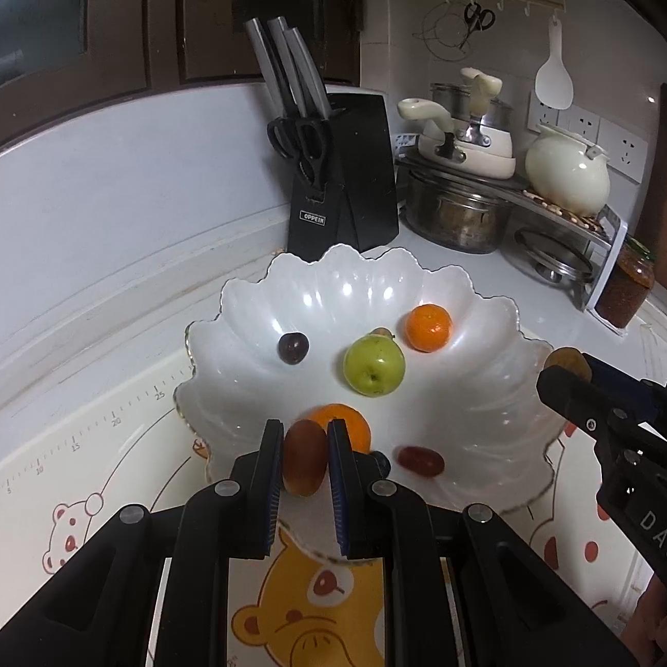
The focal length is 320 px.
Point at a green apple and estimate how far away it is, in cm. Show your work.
Location: (374, 364)
Opposite edges: (346, 382), (401, 349)
Size in pixels = √((401 − 346)² + (382 − 349)²) = 64 px
Physical size ≈ 4.9 cm
Depth = focal length × physical size ÷ size in pixels = 320 × 4.9 ÷ 64 = 24.5 cm
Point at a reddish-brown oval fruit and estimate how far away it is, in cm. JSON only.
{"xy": [305, 462], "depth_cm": 10.7}
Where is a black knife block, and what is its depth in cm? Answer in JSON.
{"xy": [342, 174], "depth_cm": 31.3}
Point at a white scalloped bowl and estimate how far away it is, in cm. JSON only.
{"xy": [488, 333], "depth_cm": 26.1}
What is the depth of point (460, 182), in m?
0.393
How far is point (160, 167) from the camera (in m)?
0.281
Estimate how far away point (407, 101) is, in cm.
26.7
